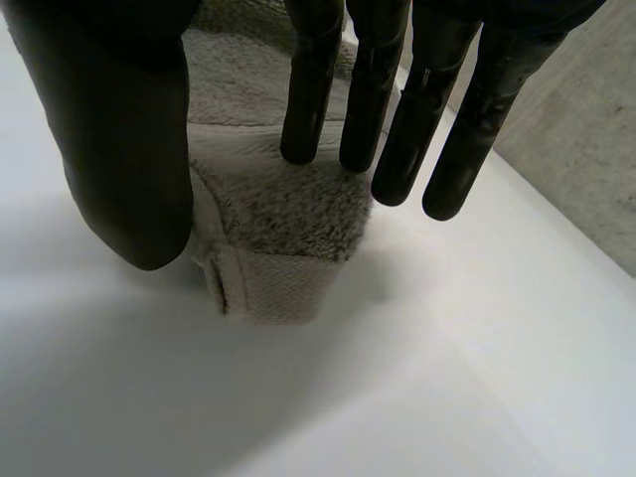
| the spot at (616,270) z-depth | 52.0 cm |
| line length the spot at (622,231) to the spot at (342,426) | 57.5 cm |
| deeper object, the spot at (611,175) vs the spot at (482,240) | the spot at (611,175) |
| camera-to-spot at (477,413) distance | 22.6 cm |
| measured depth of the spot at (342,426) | 18.4 cm |
